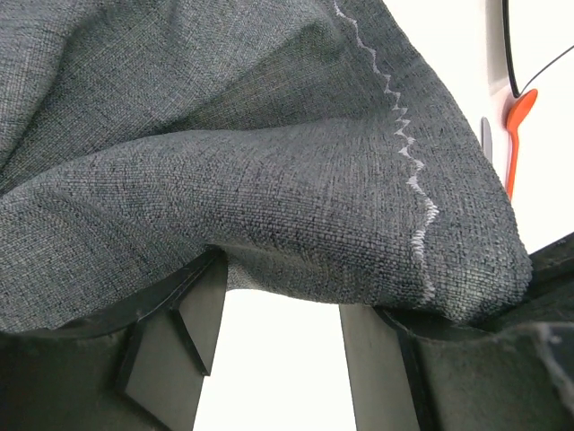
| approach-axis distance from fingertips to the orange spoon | 23.2 cm |
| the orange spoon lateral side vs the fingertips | Right |
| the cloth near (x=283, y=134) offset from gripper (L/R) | 0.2 cm right |
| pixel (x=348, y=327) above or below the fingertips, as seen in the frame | Below |
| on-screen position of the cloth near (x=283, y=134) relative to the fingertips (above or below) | Above |
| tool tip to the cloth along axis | 4.0 cm |
